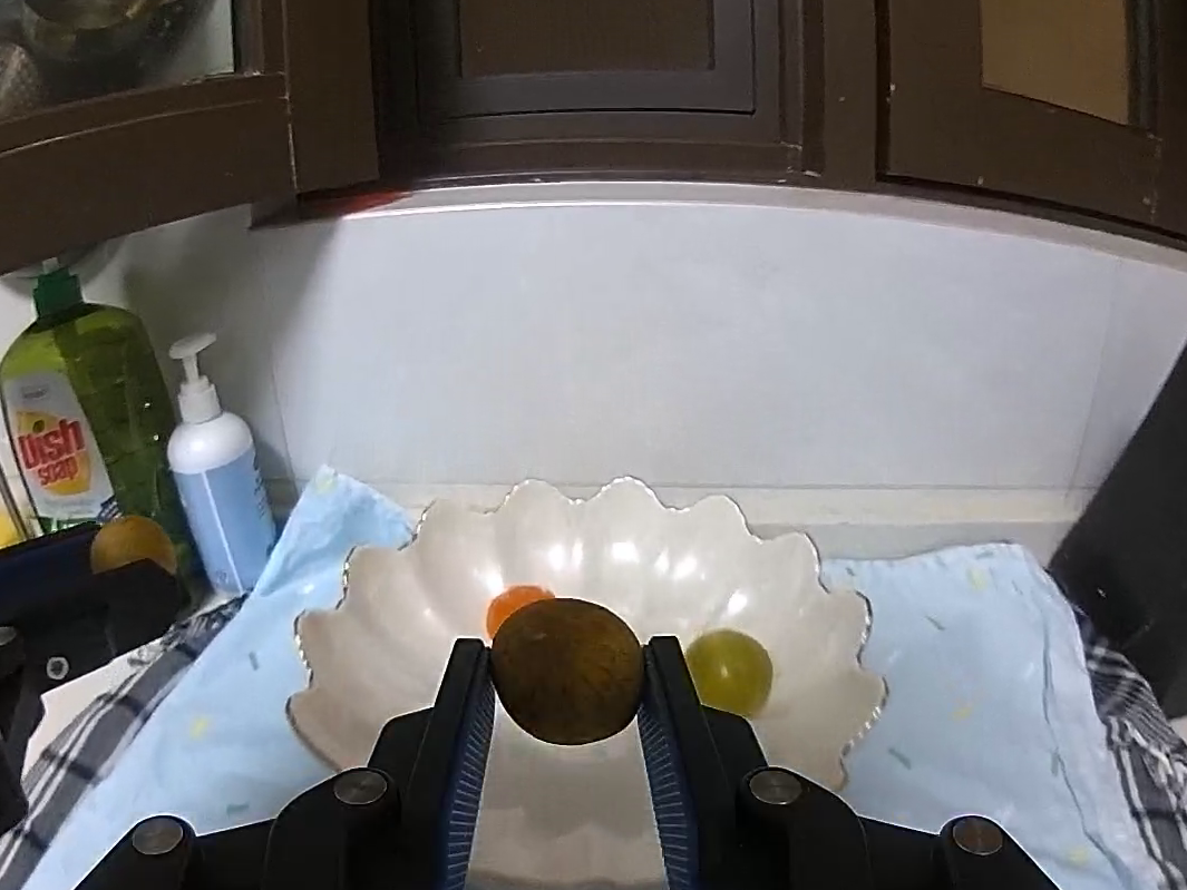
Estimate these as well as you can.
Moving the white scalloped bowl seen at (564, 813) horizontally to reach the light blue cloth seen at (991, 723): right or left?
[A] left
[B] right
[B]

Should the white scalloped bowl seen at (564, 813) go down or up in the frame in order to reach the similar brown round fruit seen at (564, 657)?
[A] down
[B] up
[B]

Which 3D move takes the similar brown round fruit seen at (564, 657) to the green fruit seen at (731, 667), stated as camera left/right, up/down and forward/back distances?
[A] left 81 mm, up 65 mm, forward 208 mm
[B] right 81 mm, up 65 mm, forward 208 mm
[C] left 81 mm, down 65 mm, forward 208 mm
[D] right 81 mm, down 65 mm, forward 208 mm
[D]

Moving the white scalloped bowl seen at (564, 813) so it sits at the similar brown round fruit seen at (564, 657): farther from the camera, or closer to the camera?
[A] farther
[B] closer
[B]

